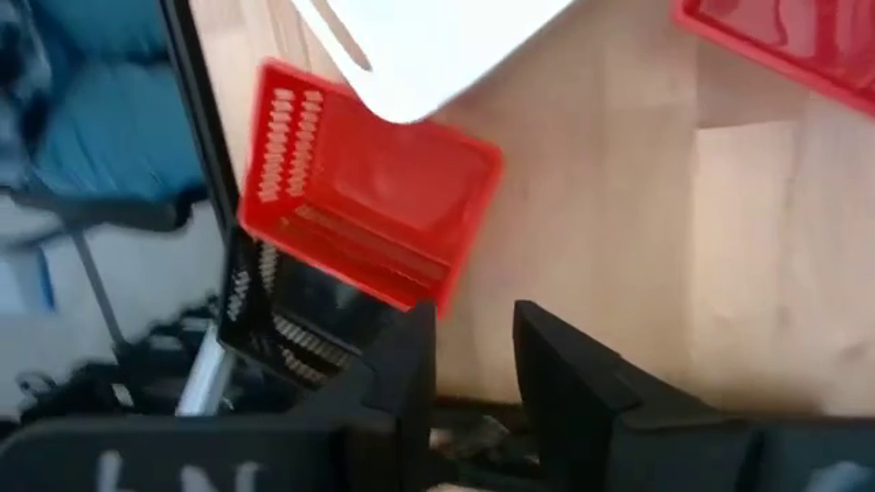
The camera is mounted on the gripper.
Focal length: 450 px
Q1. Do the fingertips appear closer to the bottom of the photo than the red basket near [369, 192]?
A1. Yes.

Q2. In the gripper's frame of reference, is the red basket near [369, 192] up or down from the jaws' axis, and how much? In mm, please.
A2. The TCP, moving up or down in the gripper frame to center on the red basket near [369, 192], needs to go 21 mm down.

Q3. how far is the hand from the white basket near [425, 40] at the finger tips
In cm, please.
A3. It measures 22.3 cm.

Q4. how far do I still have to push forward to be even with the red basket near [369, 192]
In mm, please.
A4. Approximately 224 mm.

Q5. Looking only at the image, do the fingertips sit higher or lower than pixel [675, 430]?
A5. The fingertips are higher in the image.

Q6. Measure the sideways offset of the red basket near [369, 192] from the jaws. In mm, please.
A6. That's 61 mm to the left.

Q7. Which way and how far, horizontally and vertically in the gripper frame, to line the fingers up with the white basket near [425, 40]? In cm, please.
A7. It's 1.8 cm to the left and 7.9 cm up in the gripper's frame.

